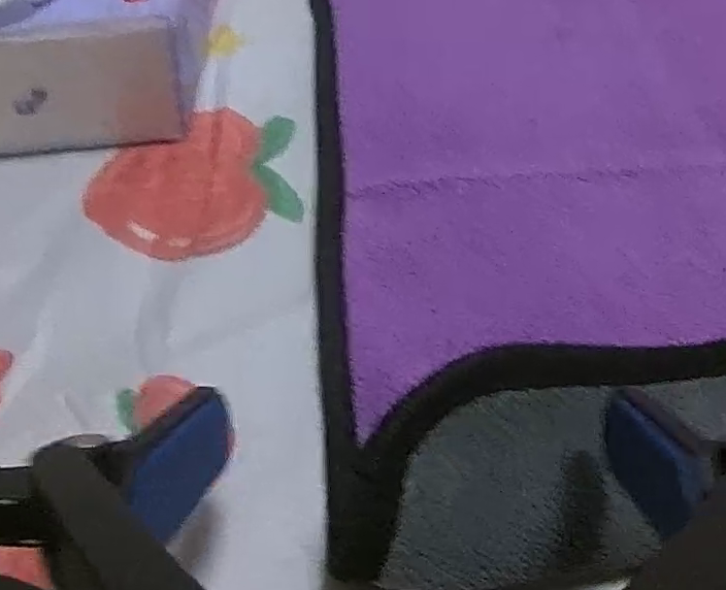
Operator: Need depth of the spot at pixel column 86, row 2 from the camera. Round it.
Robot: 25 centimetres
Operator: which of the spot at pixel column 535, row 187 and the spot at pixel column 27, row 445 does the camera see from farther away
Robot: The spot at pixel column 535, row 187
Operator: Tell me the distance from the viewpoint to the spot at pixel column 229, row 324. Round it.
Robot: 23 centimetres
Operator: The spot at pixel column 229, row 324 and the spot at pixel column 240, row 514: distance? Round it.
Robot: 6 centimetres
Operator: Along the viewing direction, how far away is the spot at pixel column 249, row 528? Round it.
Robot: 19 centimetres
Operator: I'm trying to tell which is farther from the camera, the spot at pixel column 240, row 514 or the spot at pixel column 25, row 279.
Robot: The spot at pixel column 25, row 279
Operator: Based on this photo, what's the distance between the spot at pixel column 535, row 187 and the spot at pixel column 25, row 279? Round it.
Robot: 18 centimetres
